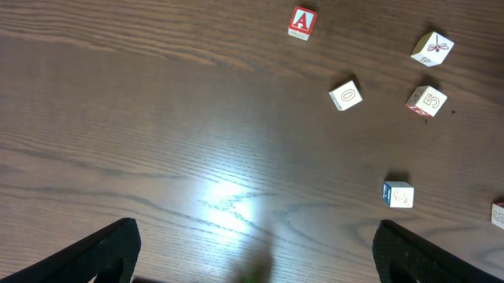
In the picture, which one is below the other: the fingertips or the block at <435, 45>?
In the picture, the fingertips are below the block at <435, 45>.
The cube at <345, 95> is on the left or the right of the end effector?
Should be right.
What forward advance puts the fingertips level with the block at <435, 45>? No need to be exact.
Still 0.27 meters.
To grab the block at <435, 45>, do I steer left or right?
Right, I think.
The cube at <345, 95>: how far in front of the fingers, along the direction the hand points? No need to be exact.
0.26 meters from the fingertips.
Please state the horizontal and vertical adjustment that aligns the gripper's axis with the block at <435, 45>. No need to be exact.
It's 0.23 meters right and 0.04 meters up in the gripper's frame.
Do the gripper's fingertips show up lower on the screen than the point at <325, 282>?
No.
